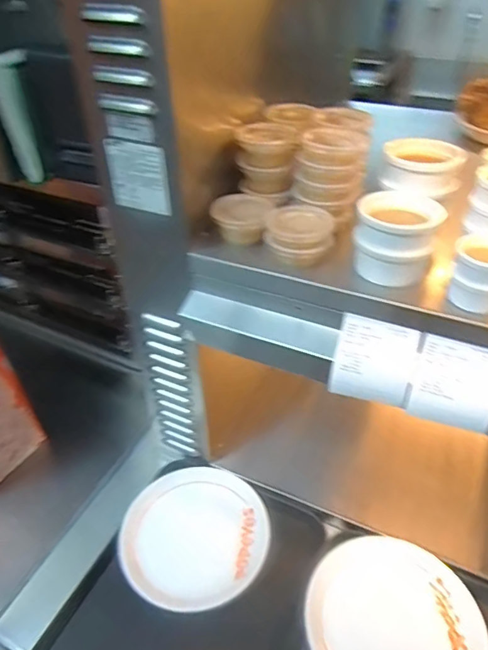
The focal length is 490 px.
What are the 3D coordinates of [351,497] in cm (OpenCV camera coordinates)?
(17.6, 28.3, 80.2)

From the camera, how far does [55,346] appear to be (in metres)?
1.102

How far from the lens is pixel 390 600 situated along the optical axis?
65.4 cm

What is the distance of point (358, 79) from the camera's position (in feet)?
6.369

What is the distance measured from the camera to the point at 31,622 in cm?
71.7

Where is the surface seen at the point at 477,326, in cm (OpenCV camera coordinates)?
(23.1, 0.2, 48.5)

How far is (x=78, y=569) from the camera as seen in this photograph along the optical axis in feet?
2.559

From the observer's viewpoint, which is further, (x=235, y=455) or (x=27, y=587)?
(x=235, y=455)

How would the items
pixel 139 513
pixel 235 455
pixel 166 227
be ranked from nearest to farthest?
pixel 166 227 < pixel 139 513 < pixel 235 455

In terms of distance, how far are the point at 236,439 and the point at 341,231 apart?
46.9 centimetres

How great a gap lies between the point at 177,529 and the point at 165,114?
58.6cm

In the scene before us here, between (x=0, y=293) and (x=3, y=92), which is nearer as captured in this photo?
(x=3, y=92)

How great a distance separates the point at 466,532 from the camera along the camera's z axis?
30.11 inches

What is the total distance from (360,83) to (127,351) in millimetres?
1551

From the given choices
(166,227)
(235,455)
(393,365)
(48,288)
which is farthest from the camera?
(48,288)

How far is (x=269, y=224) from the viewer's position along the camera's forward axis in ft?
1.778

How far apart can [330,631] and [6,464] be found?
574 millimetres

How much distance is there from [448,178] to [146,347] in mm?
445

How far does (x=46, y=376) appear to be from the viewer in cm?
113.0

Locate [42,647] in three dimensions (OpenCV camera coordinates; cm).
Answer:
(-26.3, 42.2, 63.9)

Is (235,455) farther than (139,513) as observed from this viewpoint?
Yes

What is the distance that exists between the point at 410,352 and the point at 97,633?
0.547m

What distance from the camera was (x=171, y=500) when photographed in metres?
0.778
